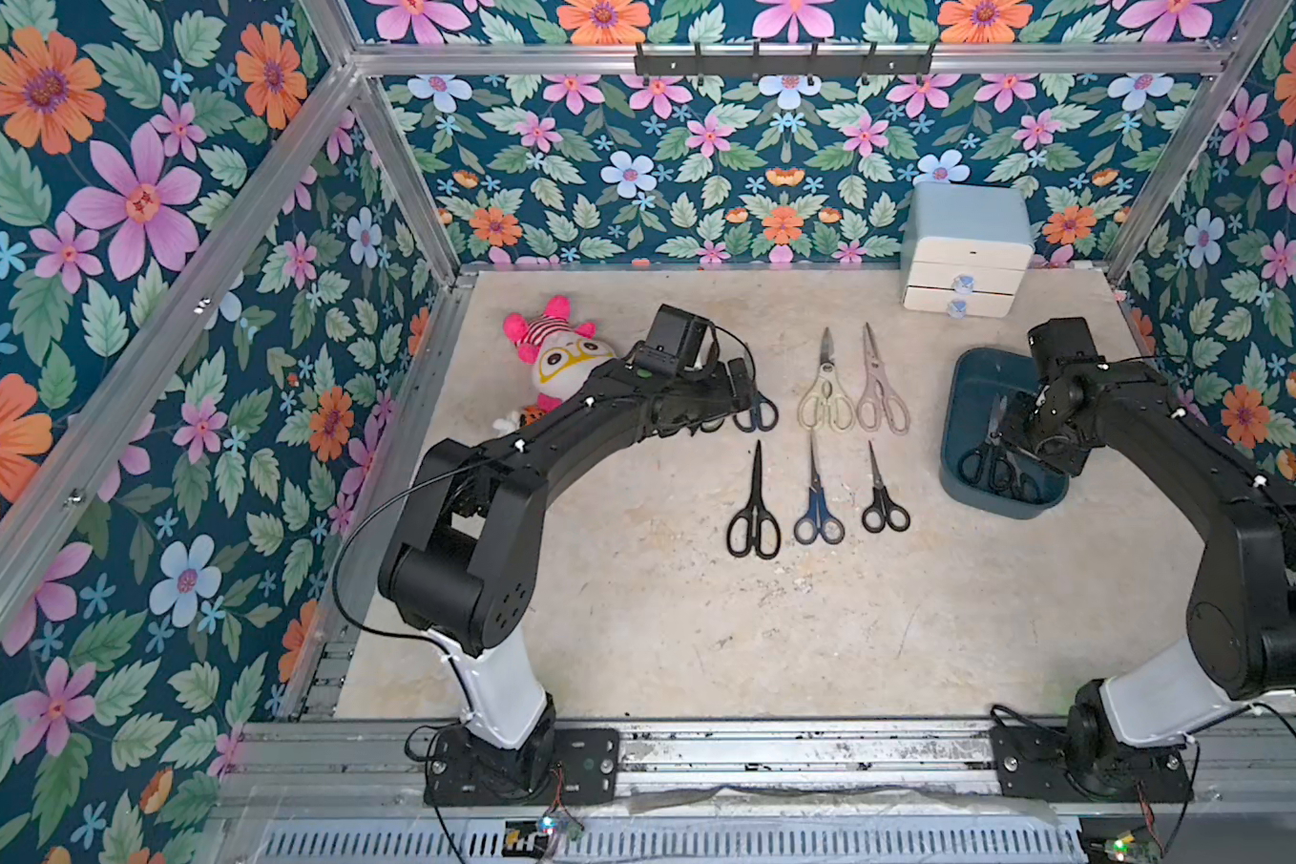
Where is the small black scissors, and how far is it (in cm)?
(882, 512), 93.7 cm
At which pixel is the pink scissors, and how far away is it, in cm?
(880, 405), 105.2 cm
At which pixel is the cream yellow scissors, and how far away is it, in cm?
(826, 401), 104.6 cm
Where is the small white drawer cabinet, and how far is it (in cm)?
(964, 247), 106.0 cm
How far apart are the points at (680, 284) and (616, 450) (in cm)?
61.7
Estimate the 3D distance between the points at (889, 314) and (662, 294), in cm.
38.7
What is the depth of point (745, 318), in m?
1.163
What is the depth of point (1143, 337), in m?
1.191
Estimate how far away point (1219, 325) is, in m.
1.010
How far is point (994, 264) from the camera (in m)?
1.092
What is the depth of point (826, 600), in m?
0.869
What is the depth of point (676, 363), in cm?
74.1
